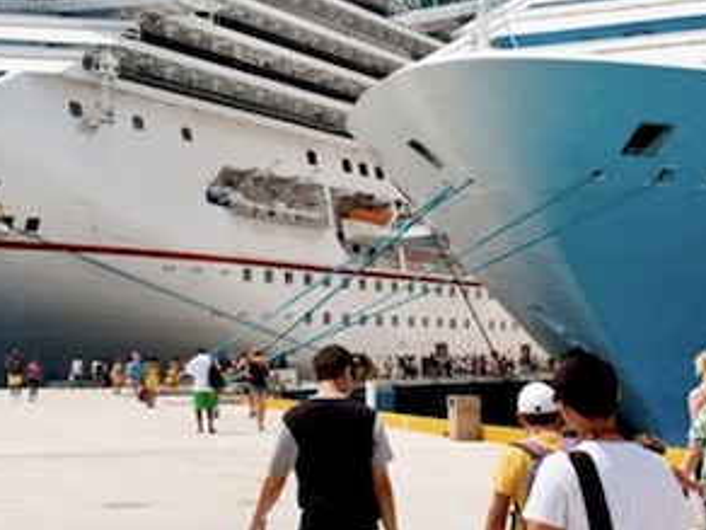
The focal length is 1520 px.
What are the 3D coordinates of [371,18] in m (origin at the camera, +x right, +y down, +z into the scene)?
(0.56, -7.74, 47.45)

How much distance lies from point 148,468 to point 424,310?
29330mm

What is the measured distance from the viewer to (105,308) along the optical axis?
33.2 metres

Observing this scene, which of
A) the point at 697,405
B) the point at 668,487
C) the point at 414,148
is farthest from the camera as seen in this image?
the point at 414,148

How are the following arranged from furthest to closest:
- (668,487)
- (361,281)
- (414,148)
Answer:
(361,281)
(414,148)
(668,487)

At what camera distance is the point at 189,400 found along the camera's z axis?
3064cm

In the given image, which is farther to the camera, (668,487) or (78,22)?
(78,22)

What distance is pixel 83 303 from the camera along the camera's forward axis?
3265cm

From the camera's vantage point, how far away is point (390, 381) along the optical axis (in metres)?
39.2

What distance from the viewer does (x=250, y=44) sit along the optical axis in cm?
3925

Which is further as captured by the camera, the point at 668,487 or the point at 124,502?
the point at 124,502

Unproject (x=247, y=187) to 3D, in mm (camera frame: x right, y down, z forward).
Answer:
(-2607, -1916, 37510)

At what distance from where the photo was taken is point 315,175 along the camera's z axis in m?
40.7

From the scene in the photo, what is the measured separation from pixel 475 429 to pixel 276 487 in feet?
46.9

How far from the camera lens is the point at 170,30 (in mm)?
36631

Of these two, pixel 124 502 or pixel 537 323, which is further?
pixel 537 323

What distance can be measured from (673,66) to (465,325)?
26419mm

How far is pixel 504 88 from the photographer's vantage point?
2257cm

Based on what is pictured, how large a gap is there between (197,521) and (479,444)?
820 cm

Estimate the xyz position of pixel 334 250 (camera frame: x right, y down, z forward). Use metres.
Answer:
(-0.50, -0.41, 40.94)

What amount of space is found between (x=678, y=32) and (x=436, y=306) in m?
20.2

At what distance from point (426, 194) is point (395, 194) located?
59.4 ft

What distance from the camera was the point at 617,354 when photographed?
25.3m
